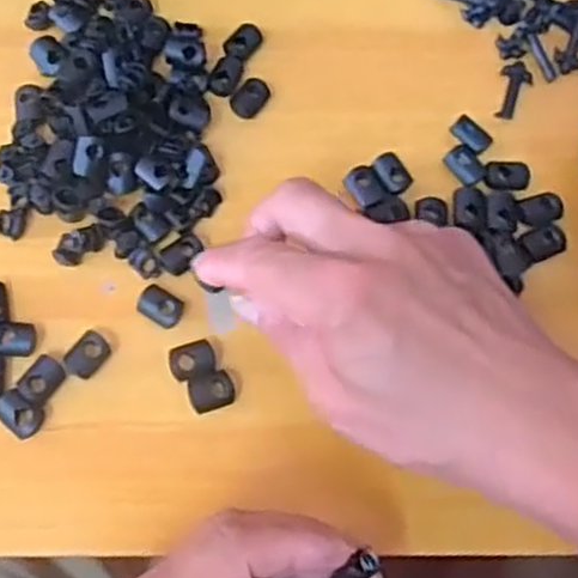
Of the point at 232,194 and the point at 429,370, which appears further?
the point at 232,194

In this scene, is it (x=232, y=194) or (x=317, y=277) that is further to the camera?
(x=232, y=194)

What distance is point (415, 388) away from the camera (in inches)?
11.62

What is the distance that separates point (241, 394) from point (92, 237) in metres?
0.099

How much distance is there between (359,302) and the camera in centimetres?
29.4

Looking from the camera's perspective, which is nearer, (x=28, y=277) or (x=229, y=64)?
(x=28, y=277)

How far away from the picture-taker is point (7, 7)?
16.07 inches

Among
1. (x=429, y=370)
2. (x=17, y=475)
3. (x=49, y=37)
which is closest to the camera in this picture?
(x=429, y=370)

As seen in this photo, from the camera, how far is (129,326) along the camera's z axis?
1.239 feet

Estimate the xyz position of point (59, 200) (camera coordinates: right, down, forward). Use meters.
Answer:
(-0.107, -0.041, 0.377)

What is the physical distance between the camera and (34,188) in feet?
1.248

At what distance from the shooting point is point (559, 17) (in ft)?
1.486

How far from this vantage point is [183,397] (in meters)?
0.373

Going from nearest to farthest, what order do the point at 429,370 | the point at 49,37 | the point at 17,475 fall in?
1. the point at 429,370
2. the point at 17,475
3. the point at 49,37

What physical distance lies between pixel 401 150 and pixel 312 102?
5.1 cm

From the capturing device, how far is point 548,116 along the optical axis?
0.449 meters

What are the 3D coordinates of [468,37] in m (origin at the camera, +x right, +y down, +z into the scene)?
(0.095, -0.134, 0.445)

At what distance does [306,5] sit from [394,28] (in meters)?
0.048

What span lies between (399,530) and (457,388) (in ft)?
0.350

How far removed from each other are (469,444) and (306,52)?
22.5 cm

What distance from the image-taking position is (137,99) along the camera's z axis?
15.27 inches

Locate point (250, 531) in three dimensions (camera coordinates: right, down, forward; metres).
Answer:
(-0.014, 0.081, 0.300)

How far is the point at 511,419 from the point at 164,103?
209mm
